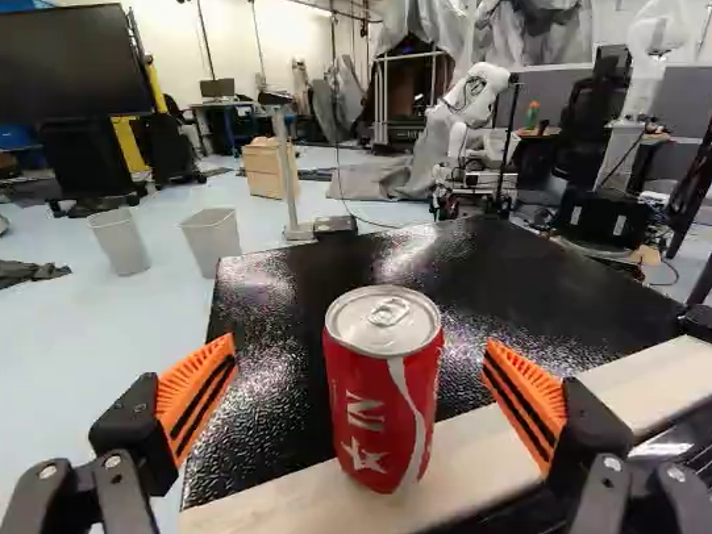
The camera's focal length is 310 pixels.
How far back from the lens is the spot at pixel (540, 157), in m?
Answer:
2.786 meters
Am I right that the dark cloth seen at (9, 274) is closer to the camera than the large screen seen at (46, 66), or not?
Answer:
Yep
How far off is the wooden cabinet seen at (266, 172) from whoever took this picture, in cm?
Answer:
356.3 centimeters
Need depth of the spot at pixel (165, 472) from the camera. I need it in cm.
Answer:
11.6 centimeters
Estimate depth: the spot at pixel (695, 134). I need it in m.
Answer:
2.375 meters
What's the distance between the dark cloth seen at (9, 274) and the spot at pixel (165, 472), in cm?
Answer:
305.0 centimeters
